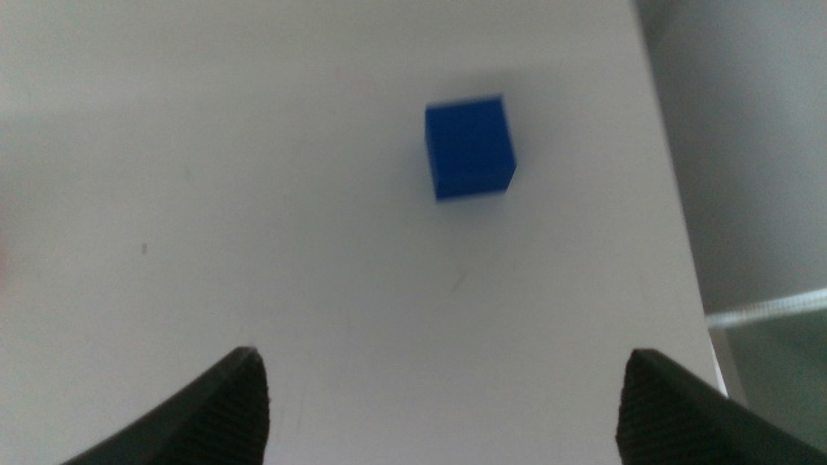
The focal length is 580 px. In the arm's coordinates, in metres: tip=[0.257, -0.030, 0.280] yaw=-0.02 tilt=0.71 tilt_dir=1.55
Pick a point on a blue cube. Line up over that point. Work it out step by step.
Blue cube: at (467, 128)
Where the gripper would land: (425, 435)
Error right in the image ≈ 0.027 m
Error up in the image ≈ 0.181 m
Image right, in the arm's axes = (cos(yaw), sin(yaw)) = (cos(-0.02), sin(-0.02)) = (1.000, -0.020)
Image up, in the arm's axes = (-sin(yaw), cos(yaw)) = (0.020, 1.000)
Move = error right × image right + error up × image up = 0.027 × (1.000, -0.020) + 0.181 × (0.020, 1.000) = (0.031, 0.180) m
New position = tip + move = (0.257, -0.030) + (0.031, 0.180) = (0.288, 0.150) m
Length of the move = √(0.031² + 0.180²) = 0.183 m
Already lined up (within 0.02 m)? 0.183 ≥ 0.02, so no
